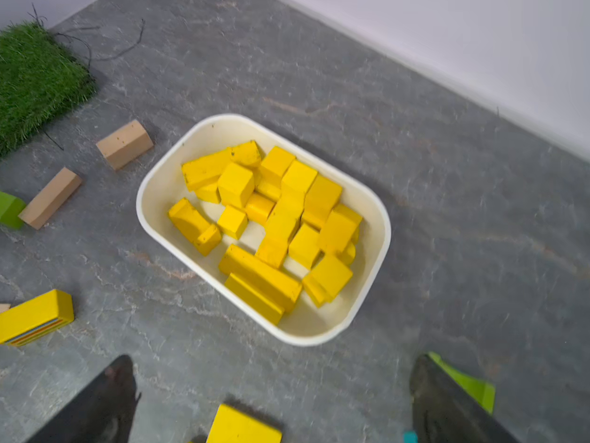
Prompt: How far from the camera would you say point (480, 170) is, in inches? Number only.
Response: 17.0

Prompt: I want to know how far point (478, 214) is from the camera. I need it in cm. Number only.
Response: 40.5

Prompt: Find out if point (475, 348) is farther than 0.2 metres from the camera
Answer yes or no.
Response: yes

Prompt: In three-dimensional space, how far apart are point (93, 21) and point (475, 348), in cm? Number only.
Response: 72.6

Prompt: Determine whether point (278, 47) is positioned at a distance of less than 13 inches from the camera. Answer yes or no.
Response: no

